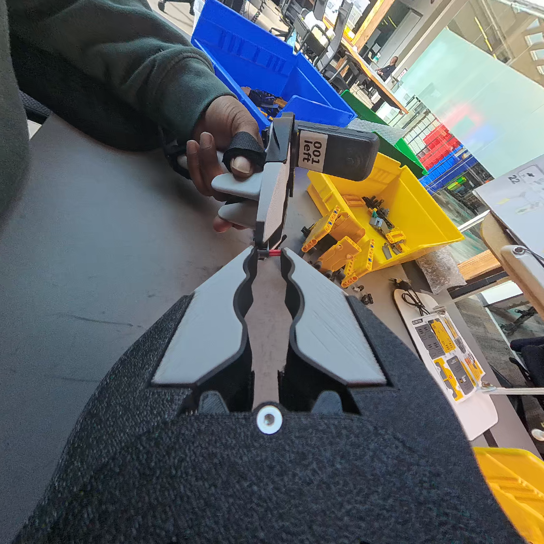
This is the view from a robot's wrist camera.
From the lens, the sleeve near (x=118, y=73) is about 22.1 cm away.
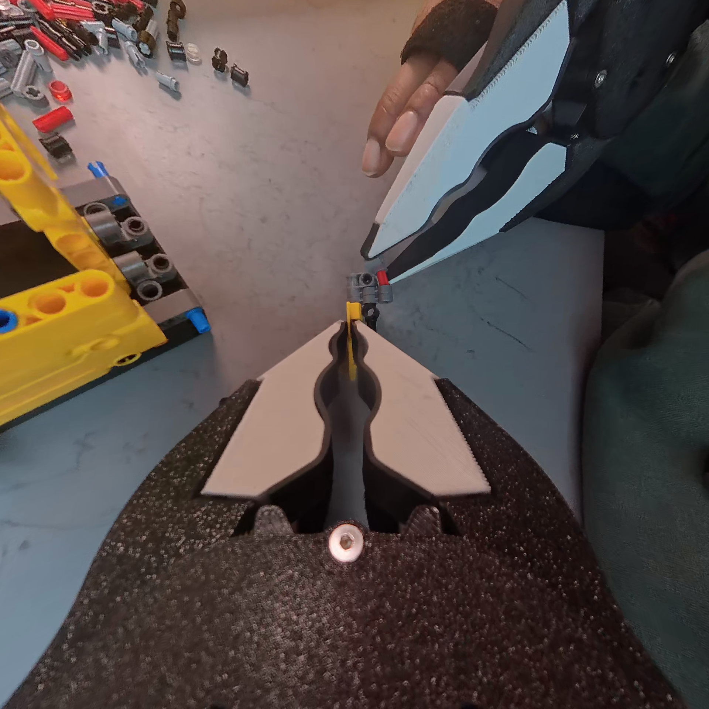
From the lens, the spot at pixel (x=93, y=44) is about 14.5 cm away.
